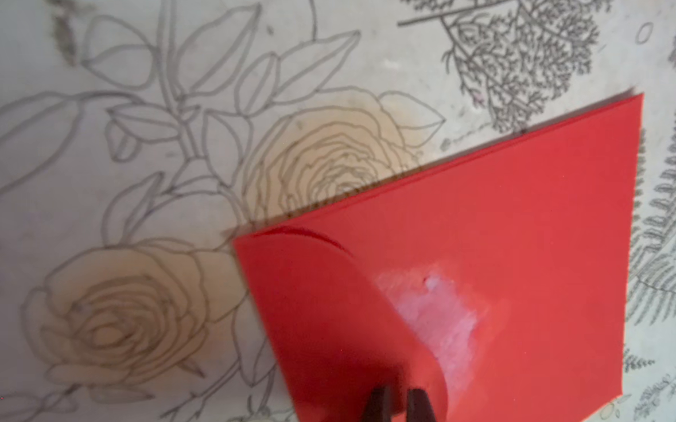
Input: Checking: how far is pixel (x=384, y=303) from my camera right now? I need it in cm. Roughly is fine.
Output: 9
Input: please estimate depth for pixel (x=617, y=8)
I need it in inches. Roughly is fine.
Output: 3
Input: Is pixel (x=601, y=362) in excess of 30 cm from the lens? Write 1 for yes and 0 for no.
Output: 0
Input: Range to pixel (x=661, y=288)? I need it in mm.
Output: 125
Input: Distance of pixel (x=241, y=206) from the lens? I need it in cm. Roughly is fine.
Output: 8
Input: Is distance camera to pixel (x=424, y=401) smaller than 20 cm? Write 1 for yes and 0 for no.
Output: 1
